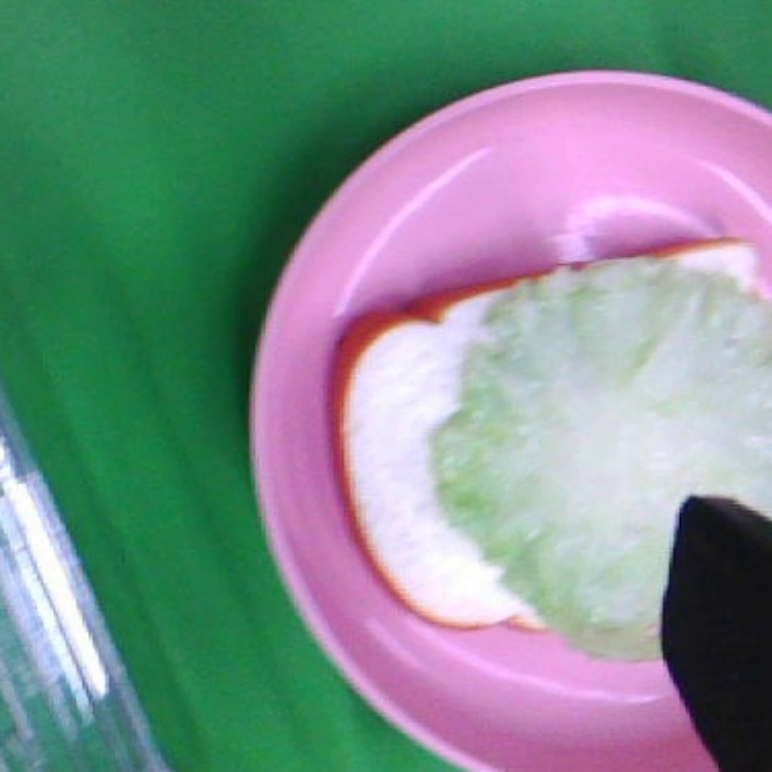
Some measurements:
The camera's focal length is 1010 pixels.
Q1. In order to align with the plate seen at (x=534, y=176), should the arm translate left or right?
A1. right

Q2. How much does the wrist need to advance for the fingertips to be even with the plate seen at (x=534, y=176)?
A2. about 0.199 metres

